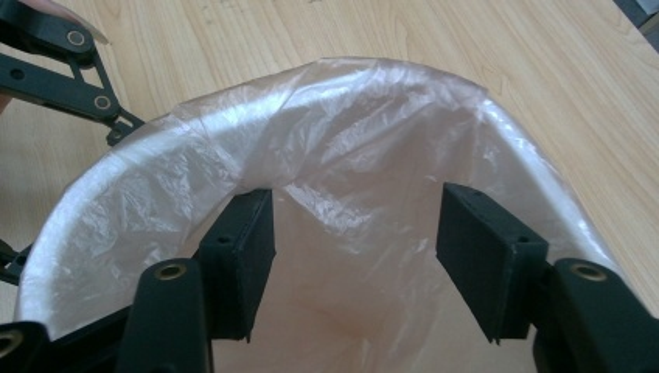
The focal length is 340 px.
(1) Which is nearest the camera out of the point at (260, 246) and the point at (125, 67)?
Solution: the point at (260, 246)
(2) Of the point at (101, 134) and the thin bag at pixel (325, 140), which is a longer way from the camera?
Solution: the point at (101, 134)
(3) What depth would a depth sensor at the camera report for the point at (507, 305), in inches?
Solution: 2.8 inches
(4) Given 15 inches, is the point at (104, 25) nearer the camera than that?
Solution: yes
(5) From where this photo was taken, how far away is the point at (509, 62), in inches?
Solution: 12.3 inches
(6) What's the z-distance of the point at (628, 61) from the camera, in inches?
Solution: 13.0 inches
